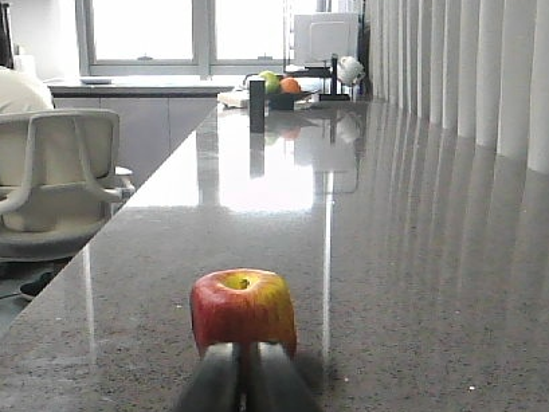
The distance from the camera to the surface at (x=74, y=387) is 0.4 metres.
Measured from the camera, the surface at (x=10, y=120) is 2.1 metres away.
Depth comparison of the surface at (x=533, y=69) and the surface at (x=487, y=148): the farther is the surface at (x=487, y=148).
